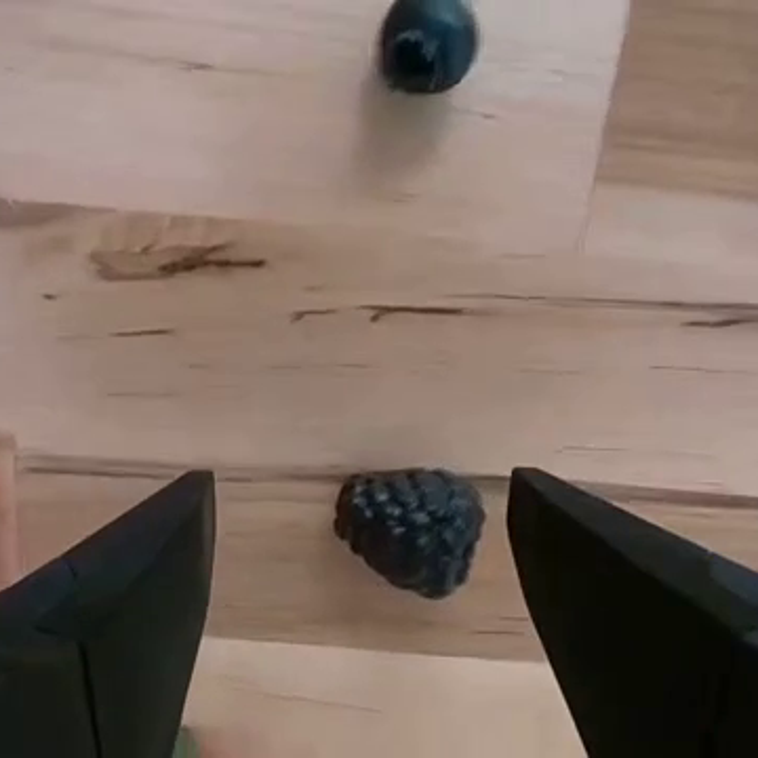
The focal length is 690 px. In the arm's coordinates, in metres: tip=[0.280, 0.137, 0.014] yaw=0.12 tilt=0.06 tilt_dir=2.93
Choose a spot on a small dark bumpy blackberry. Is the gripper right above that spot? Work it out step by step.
Small dark bumpy blackberry: at (413, 529)
Going straight down, the gripper lands at: (368, 433)
Offset right in the picture: about 0.007 m
Offset up in the picture: about -0.010 m
Picture right, in the arm's axes = (cos(yaw), sin(yaw)) = (cos(0.12), sin(0.12)) = (0.993, 0.120)
Picture up, in the arm's axes = (-sin(yaw), cos(yaw)) = (-0.120, 0.993)
Move = offset right * picture right + offset up * picture up = 0.007 * (0.993, 0.120) + (-0.010) * (-0.120, 0.993) = (0.008, -0.009) m
Target = tip + move = (0.280, 0.137) + (0.008, -0.009) = (0.288, 0.128) m
Length of the move = sqrt(0.008^2 + (-0.009)^2) = 0.012 m
Lined up (within 0.02 m)? 0.012 < 0.02, so yes
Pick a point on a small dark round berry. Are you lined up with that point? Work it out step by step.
Small dark round berry: at (430, 43)
Going straight down, the gripper lands at: (368, 433)
Offset right in the picture: about 0.006 m
Offset up in the picture: about 0.068 m
Picture right, in the arm's axes = (cos(yaw), sin(yaw)) = (cos(0.12), sin(0.12)) = (0.993, 0.120)
Picture up, in the arm's axes = (-sin(yaw), cos(yaw)) = (-0.120, 0.993)
Move = offset right * picture right + offset up * picture up = 0.006 * (0.993, 0.120) + 0.068 * (-0.120, 0.993) = (-0.002, 0.068) m
Target = tip + move = (0.280, 0.137) + (-0.002, 0.068) = (0.278, 0.205) m
Length of the move = sqrt((-0.002)^2 + 0.068^2) = 0.068 m
Lined up (within 0.02 m)? 0.068 >= 0.02, so no
